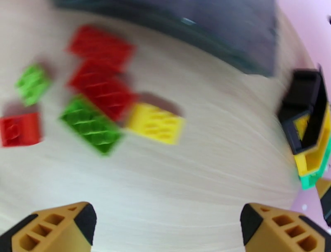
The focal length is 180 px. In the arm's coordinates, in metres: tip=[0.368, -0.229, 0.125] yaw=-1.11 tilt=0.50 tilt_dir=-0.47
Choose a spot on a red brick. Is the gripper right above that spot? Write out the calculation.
Red brick: at (103, 88)
Where the gripper would land: (127, 154)
Error right in the image ≈ -0.025 m
Error up in the image ≈ 0.073 m
Image right, in the arm's axes = (cos(yaw), sin(yaw)) = (cos(-1.11), sin(-1.11)) = (0.445, -0.896)
Image up, in the arm's axes = (-sin(yaw), cos(yaw)) = (0.896, 0.445)
Move = error right · image right + error up · image up = -0.025 · (0.445, -0.896) + 0.073 · (0.896, 0.445) = (0.054, 0.055) m
New position = tip + move = (0.368, -0.229) + (0.054, 0.055) = (0.422, -0.174) m
Distance to move = √(0.054² + 0.055²) = 0.077 m
Lined up (within 0.02 m)? 0.077 ≥ 0.02, so no
